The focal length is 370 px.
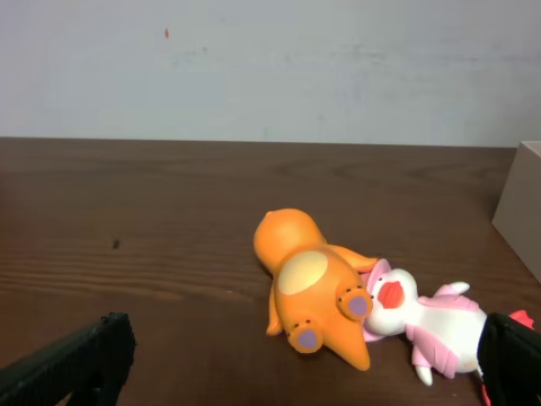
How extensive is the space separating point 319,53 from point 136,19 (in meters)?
0.265

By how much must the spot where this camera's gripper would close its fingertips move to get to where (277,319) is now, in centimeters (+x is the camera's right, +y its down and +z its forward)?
(-0.1, 5.4, 18.2)

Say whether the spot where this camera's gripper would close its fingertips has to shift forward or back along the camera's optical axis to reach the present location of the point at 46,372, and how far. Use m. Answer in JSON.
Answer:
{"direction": "back", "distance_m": 0.025}

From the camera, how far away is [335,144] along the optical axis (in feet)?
1.977

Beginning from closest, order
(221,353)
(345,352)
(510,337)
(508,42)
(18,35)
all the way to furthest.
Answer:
(510,337) → (345,352) → (221,353) → (508,42) → (18,35)

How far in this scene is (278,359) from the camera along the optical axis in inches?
10.78

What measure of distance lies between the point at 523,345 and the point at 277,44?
1.744 ft

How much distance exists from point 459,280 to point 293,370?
0.598 feet

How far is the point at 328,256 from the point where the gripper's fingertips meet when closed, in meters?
0.171

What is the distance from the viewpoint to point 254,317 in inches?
12.13

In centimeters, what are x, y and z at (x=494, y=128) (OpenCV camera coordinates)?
(36.7, -12.3, 56.8)

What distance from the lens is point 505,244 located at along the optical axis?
1.227 feet

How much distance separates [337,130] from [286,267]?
1.253 feet

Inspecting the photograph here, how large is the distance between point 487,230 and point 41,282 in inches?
18.12

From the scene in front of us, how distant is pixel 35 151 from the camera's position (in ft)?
1.973

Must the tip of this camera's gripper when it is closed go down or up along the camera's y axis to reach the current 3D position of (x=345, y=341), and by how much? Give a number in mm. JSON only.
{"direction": "down", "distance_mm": 62}

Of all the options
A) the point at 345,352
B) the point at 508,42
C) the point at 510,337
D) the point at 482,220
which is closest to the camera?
the point at 510,337

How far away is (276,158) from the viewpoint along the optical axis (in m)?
0.565

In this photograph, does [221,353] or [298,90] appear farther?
[298,90]

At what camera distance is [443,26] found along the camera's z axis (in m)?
0.495

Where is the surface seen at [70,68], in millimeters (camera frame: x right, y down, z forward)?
(-304, -206, 582)

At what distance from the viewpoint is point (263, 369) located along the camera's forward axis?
268mm

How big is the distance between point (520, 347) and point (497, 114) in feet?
1.968

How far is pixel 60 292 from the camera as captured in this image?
0.341 meters

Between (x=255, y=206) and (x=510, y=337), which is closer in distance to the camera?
(x=510, y=337)

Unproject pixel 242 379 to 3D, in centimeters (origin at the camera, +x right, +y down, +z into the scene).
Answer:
(-1.9, 12.5, 26.2)

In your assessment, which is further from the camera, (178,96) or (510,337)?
(178,96)
